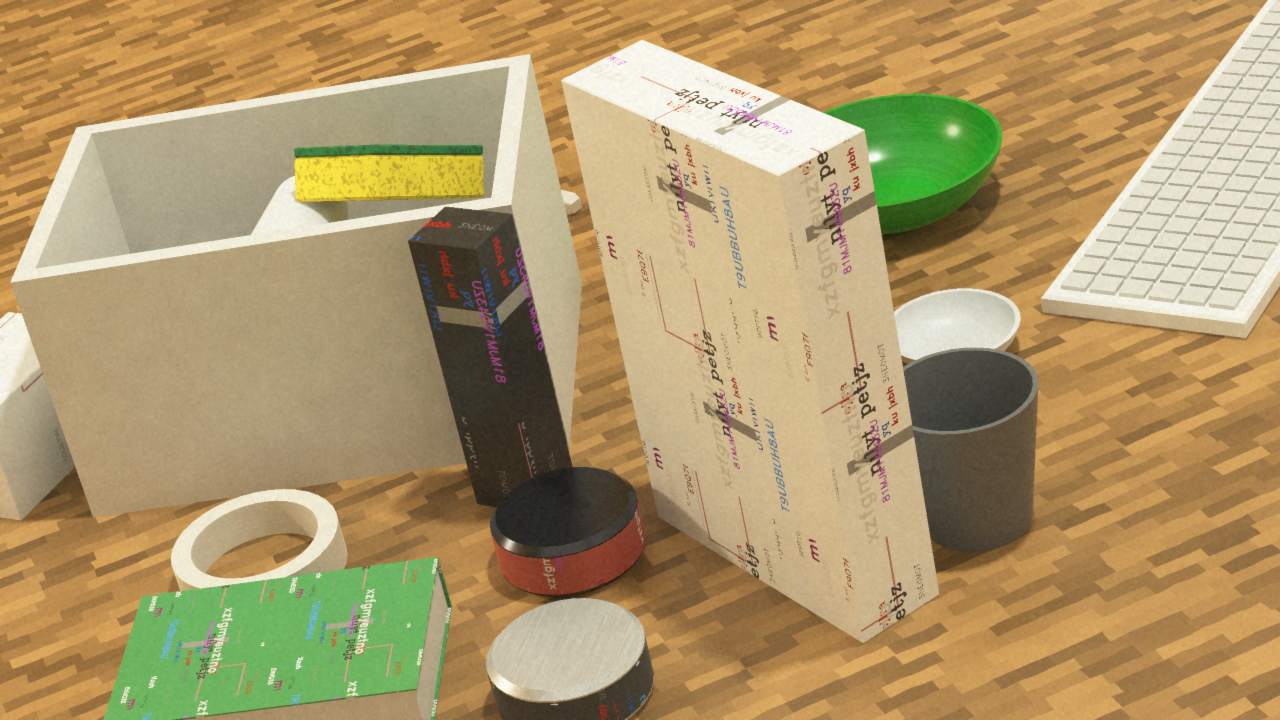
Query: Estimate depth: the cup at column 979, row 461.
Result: It's roughly 147cm from the lens.
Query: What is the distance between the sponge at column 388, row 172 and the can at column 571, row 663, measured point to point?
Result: Best guess: 36cm.
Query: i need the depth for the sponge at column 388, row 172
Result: The camera is 165cm from the sponge at column 388, row 172.
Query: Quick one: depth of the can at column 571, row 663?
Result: 143cm, roughly.
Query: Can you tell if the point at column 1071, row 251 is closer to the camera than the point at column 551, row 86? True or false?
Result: True
